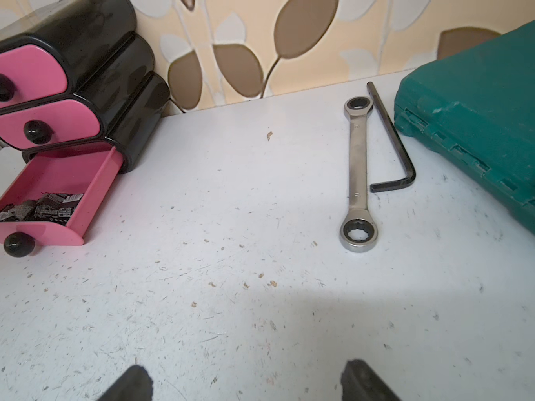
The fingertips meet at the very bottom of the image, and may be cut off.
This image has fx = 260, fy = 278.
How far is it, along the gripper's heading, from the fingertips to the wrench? Roughly 16.8 centimetres.
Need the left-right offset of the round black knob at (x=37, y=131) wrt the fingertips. Left 28.2 centimetres.
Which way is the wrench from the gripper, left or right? Right.
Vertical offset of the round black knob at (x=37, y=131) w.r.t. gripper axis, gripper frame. Up 4.1 centimetres.
